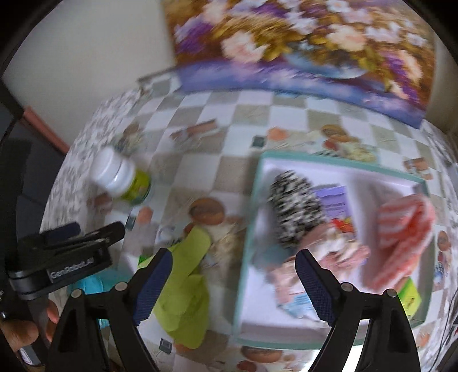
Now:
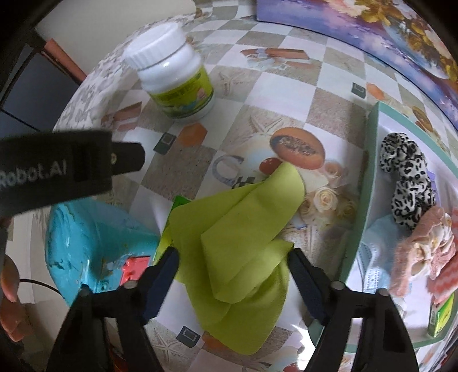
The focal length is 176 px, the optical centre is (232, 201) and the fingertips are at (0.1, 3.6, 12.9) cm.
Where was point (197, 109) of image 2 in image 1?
[143, 198]
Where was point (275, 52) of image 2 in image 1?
[193, 130]
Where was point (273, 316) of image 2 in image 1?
[204, 323]
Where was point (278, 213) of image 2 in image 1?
[191, 260]
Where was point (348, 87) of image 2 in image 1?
[248, 143]
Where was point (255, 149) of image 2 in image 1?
[180, 219]
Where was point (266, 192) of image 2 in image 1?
[184, 248]
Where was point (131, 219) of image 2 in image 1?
[118, 273]
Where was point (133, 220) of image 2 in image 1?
[119, 274]
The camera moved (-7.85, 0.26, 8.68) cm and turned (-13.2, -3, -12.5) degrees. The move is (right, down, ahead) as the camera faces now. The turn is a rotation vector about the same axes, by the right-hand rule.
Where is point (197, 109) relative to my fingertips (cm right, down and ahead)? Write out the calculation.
In image 1: (143, 198)
Lens distortion: too large to triangulate
Estimated depth ≈ 15.1 cm
Right of the camera ≈ -3.3 cm
Down from the camera ≈ -8.9 cm
Offset = (right, down, depth) − fingertips = (-3.3, -8.9, 15.1) − (0.1, 3.6, 12.9) = (-3.4, -12.5, 2.2) cm
Between the fingers? no
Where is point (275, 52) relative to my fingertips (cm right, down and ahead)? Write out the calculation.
In image 1: (193, 130)
Lens distortion: too large to triangulate
Estimated depth ≈ 17.3 cm
Right of the camera ≈ 6.1 cm
Down from the camera ≈ -20.6 cm
Offset = (right, down, depth) − fingertips = (6.1, -20.6, 17.3) − (0.1, 3.6, 12.9) = (6.0, -24.2, 4.4) cm
Between the fingers? no
